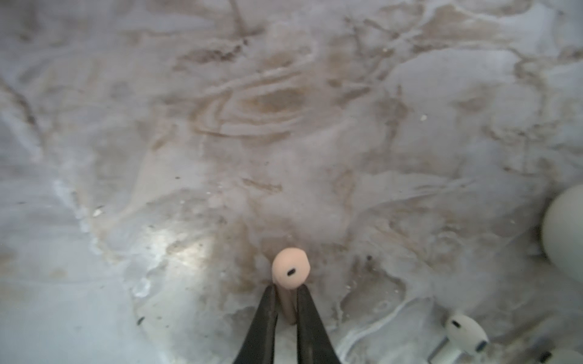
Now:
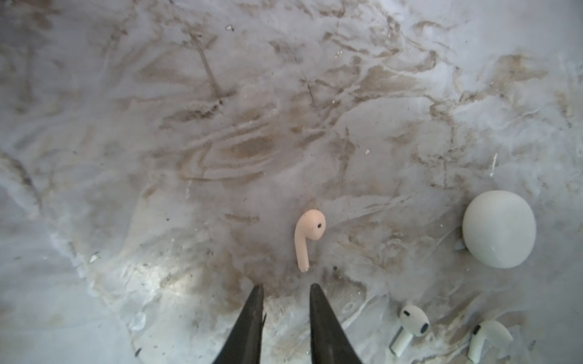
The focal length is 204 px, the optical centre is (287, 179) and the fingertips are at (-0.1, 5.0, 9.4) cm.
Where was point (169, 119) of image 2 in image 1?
[184, 60]
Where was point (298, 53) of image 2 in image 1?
out of view
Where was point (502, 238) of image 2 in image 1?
out of view
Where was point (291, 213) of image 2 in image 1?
[320, 186]
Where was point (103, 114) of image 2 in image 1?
[112, 49]
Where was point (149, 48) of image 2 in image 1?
out of view
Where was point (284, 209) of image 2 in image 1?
[312, 179]
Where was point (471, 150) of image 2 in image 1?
[566, 127]
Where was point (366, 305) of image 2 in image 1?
[403, 307]
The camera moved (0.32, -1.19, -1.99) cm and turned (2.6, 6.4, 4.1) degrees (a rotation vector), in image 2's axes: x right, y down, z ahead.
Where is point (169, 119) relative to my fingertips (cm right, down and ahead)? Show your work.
Match in image 1: (184, 60)
Lens distortion: small
Corrected for the turn = (184, 60) rotated by (-2.6, -6.4, -4.1) degrees = (148, 73)
Disparity in y = 73 − 119 = -46 px
Pixels from centre = 73 − 179 = -106 px
Depth = (focal length × move down − pixels from centre × move ahead) ÷ disparity = (204 × (-1.19) − (-106) × (-1.99)) ÷ (-46) = (-242.76 − 210.94) ÷ (-46) = -453.7 ÷ (-46) = 9.9 cm
Right of the camera ≈ -5.7 cm
Down from the camera ≈ -2.7 cm
From the fingertips = (right, down, depth) − fingertips = (-5.7, -2.7, 9.9) − (-0.1, 5.0, 9.4) = (-5.6, -7.7, 0.5) cm
Between the fingers? no
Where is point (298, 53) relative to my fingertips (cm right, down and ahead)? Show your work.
Match in image 1: out of view, so can't triangulate
Depth by eye ≈ 11.9 cm
Right of the camera ≈ 0.6 cm
Down from the camera ≈ -6.9 cm
From the fingertips = (right, down, depth) − fingertips = (0.6, -6.9, 11.9) − (-0.1, 5.0, 9.4) = (0.7, -11.9, 2.5) cm
Between the fingers? no
